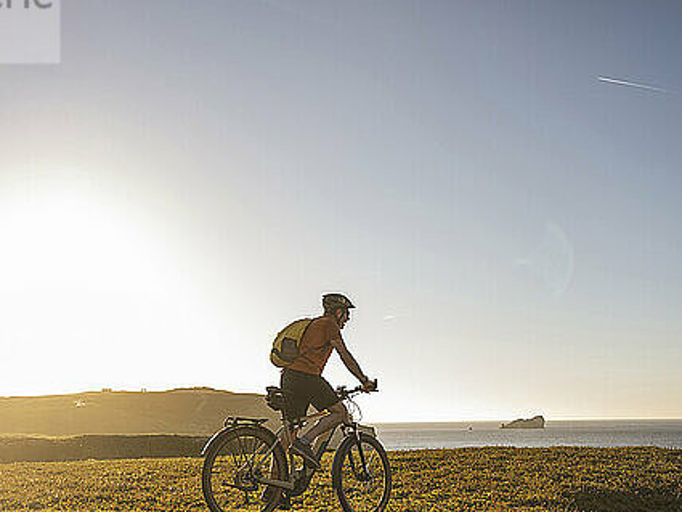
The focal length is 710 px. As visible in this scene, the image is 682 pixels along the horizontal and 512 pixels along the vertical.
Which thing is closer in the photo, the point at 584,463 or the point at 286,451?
the point at 286,451

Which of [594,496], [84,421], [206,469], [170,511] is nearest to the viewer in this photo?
[206,469]

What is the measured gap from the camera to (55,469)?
819 inches

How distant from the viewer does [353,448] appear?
41.4 feet

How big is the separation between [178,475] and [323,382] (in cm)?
841

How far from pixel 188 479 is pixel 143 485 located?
1.24 meters

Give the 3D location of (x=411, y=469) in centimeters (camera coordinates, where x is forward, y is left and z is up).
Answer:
(2063, -202, -618)

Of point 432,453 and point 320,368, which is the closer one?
point 320,368

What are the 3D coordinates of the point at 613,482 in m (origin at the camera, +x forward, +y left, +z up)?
(18.67, -6.98, -5.83)

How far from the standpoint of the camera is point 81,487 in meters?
16.5

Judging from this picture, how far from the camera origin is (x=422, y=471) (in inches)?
798

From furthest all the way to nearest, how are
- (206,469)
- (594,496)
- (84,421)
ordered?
(84,421), (594,496), (206,469)

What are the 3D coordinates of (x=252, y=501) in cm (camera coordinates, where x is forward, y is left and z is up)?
(1178, 148, -411)

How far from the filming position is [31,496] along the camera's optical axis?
1484 centimetres

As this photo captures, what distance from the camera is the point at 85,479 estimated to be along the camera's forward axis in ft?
58.7

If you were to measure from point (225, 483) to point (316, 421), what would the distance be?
190cm

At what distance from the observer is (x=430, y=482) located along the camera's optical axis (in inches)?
708

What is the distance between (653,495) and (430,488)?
554 cm

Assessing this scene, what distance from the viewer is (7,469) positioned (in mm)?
21263

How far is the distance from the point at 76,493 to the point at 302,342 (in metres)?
7.49

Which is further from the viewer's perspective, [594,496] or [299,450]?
[594,496]

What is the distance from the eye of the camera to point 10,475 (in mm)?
18946

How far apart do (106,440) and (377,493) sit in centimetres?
2694
